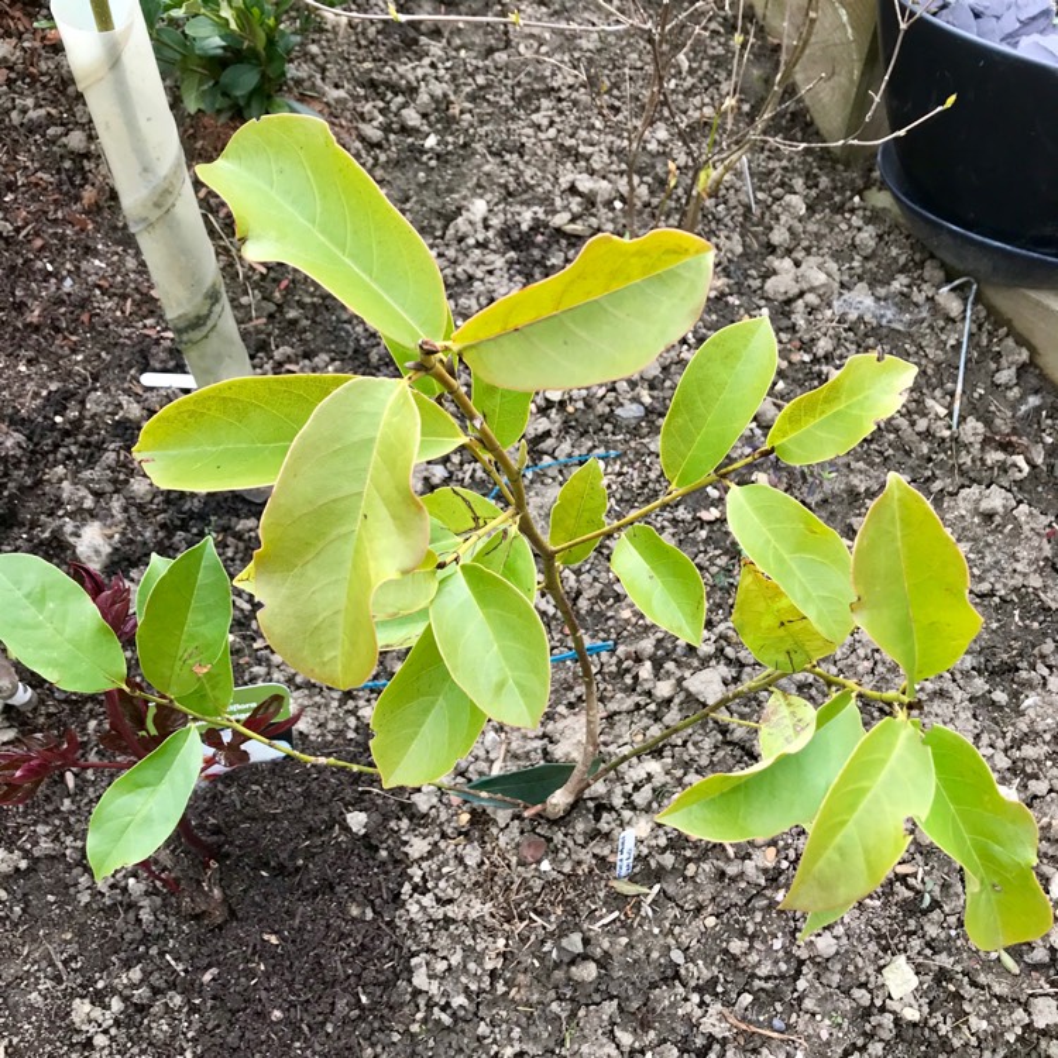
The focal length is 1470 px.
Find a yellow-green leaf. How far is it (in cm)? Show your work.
Pixel: (254, 432)
Opposite edges: (133, 449), (443, 409)
Size in the image = √((443 − 133)² + (449 − 409)²) = 313 px
Real size ≈ 13.8 cm
Depth = focal length × real size / size in the image = 1470 × 13.8 / 313 = 64.8 cm
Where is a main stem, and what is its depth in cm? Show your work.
Pixel: (550, 576)
Opposite edges: (436, 347), (584, 787)
Size in the image = √((584 − 436)² + (787 − 347)²) = 464 px
Real size ≈ 23.3 cm
Depth = focal length × real size / size in the image = 1470 × 23.3 / 464 = 73.8 cm
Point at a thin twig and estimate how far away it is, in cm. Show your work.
Pixel: (665, 500)
Opposite edges: (557, 553), (772, 449)
Size in the image = √((772 − 557)² + (553 − 449)²) = 239 px
Real size ≈ 11.9 cm
Depth = focal length × real size / size in the image = 1470 × 11.9 / 239 = 73.2 cm
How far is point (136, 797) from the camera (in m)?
0.743
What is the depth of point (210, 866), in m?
0.969
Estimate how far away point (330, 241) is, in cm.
60.4
